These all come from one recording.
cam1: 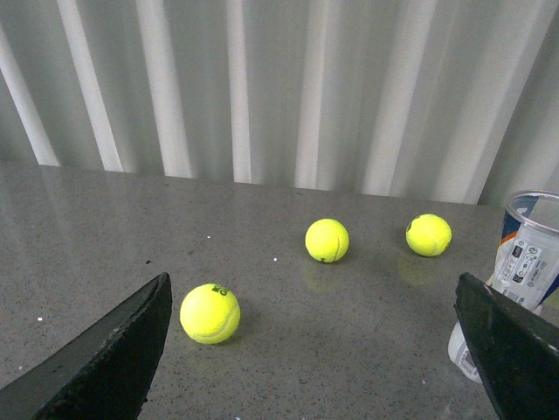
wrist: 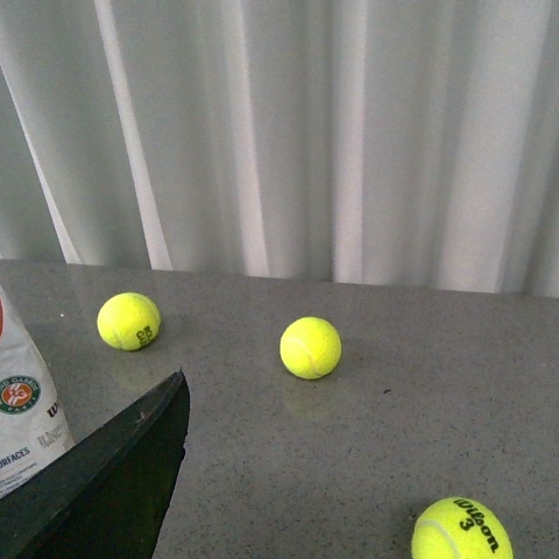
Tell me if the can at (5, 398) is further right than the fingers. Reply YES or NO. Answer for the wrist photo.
NO.
